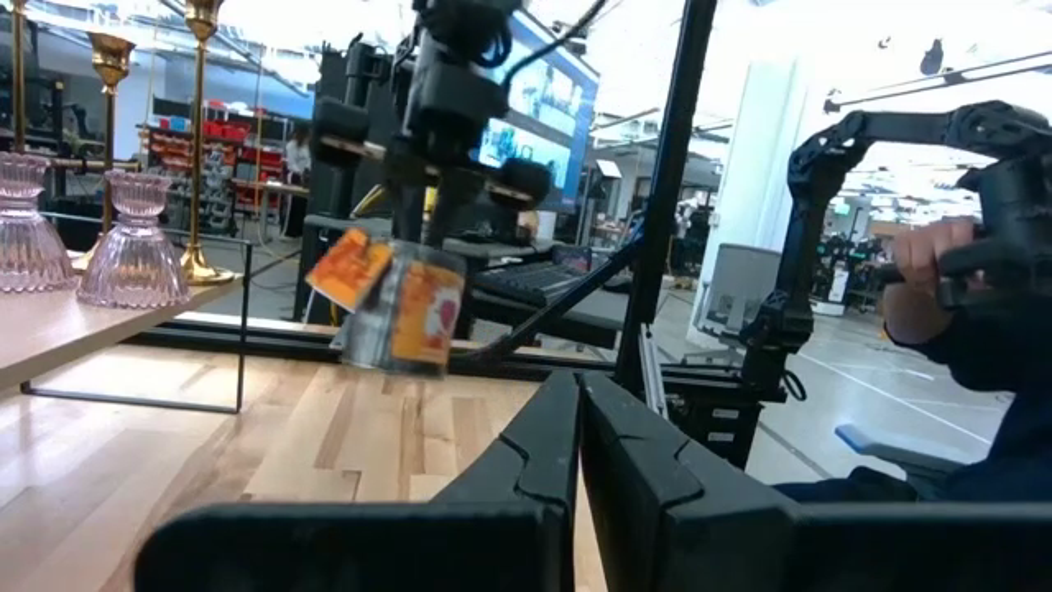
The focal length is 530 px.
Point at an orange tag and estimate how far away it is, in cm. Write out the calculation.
Pixel: (346, 277)
Opposite edges: (328, 297), (370, 241)
Size in the image = √((370 - 328)² + (297 - 241)²) = 70 px
True size ≈ 4.4 cm
Distance from the camera = focal length · true size / size in the image = 530 · 4.4 / 70 = 33.3 cm
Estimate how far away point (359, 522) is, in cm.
3.5
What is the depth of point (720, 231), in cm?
360.3
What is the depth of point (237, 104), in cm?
352.9
